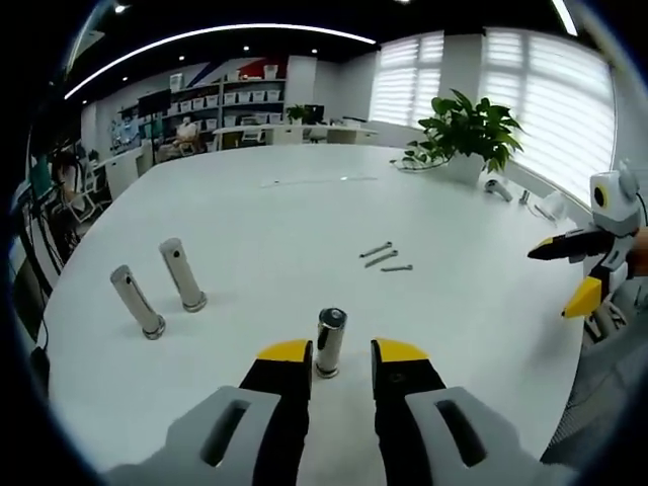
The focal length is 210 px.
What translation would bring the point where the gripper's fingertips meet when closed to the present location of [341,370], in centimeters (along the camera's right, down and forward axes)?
(-0.1, 2.8, 1.8)

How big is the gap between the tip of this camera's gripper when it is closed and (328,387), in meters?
0.037

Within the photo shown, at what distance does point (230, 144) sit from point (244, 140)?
0.339 metres

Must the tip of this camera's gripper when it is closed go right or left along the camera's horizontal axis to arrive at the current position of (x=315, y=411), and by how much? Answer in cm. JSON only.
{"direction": "left", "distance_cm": 1.8}

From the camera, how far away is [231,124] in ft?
12.180

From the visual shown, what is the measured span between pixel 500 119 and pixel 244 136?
445.3cm

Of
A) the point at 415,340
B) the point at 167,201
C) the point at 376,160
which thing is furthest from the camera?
the point at 376,160

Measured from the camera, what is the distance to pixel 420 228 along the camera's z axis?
325 mm

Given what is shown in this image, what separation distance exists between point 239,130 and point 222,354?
3.204 m

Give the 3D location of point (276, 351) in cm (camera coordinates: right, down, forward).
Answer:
(-3.1, 5.3, 9.7)

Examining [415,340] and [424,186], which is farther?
[424,186]

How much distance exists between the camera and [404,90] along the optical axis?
2697mm

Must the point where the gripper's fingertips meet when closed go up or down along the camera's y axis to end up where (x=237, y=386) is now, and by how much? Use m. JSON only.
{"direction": "down", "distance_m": 0.036}

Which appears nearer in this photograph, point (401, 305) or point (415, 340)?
point (415, 340)

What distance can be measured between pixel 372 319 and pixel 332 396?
0.250ft

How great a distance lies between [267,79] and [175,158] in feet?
8.518

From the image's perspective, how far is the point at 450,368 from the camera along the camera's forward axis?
135mm

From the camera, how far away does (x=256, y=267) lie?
0.212 m

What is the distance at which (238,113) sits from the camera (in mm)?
3659

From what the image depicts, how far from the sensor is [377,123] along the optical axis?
3451mm

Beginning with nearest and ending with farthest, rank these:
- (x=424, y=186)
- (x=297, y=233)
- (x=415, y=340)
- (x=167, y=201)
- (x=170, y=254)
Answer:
(x=170, y=254) → (x=415, y=340) → (x=297, y=233) → (x=167, y=201) → (x=424, y=186)

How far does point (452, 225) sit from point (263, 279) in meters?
0.328

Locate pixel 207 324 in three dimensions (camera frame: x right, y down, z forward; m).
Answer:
(-0.110, 0.065, 0.146)

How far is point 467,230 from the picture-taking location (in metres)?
0.344

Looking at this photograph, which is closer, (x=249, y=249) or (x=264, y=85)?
(x=249, y=249)

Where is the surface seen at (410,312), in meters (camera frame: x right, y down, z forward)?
(0.067, 0.060, 0.184)

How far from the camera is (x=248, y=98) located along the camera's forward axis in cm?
355.1
